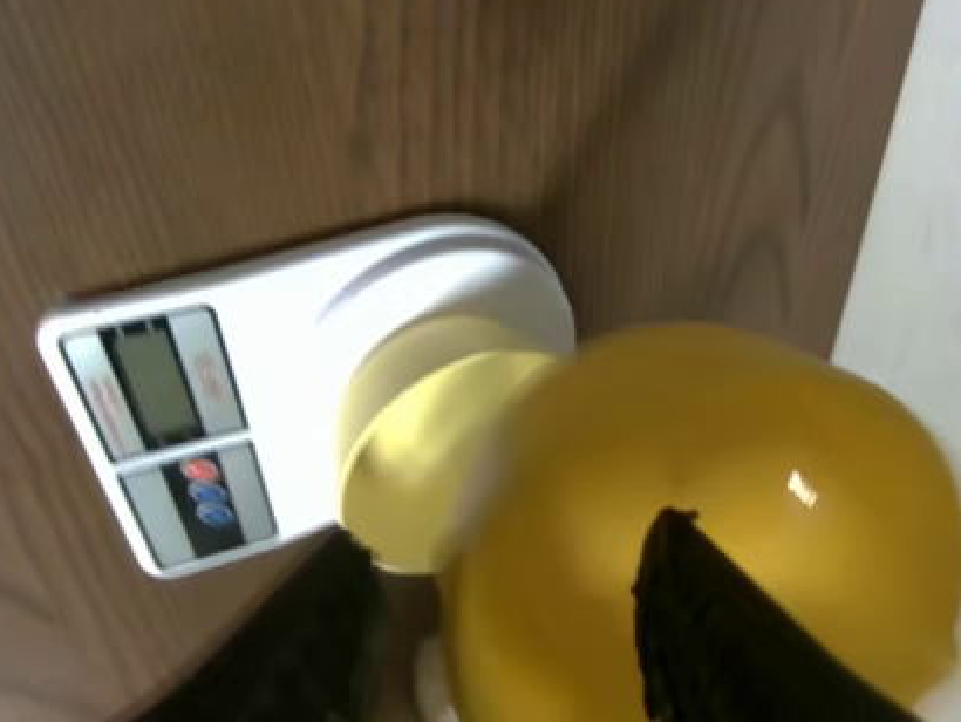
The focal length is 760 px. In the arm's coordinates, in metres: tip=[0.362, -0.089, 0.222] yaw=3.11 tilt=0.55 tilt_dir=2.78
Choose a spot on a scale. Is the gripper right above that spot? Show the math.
Scale: pixel (205, 362)
Where the gripper would land: (163, 52)
Offset right in the picture ≈ -0.016 m (as if seen from straight overhead; perspective puts the point's pixel right of the landing spot)
Offset up in the picture ≈ -0.116 m
Picture right, in the arm's axes = (cos(yaw), sin(yaw)) = (cos(3.11), sin(3.11)) = (-1.000, 0.032)
Picture up, in the arm's axes = (-sin(yaw), cos(yaw)) = (-0.032, -1.000)
Move = offset right × picture right + offset up × picture up = -0.016 × (-1.000, 0.032) + (-0.116) × (-0.032, -1.000) = (0.020, 0.115) m
Goal = tip + move = (0.362, -0.089) + (0.020, 0.115) = (0.382, 0.026) m
Length of the move = √(0.020² + 0.115²) = 0.117 m
Lined up (within 0.02 m)? 0.117 ≥ 0.02, so no
